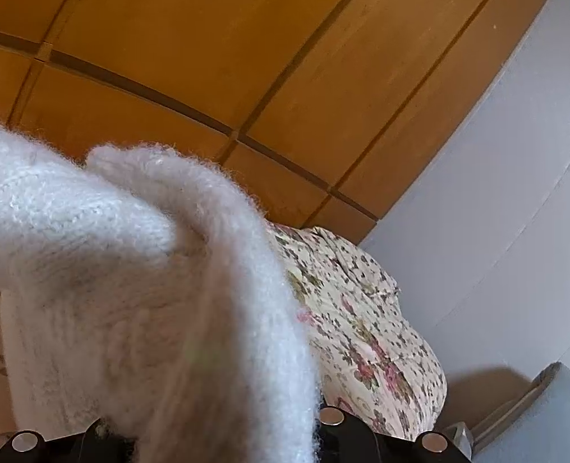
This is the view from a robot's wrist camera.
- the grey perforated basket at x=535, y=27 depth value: No grey perforated basket in this image.
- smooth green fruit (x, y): No smooth green fruit in this image.
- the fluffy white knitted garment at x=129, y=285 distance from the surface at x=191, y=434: 2 inches.
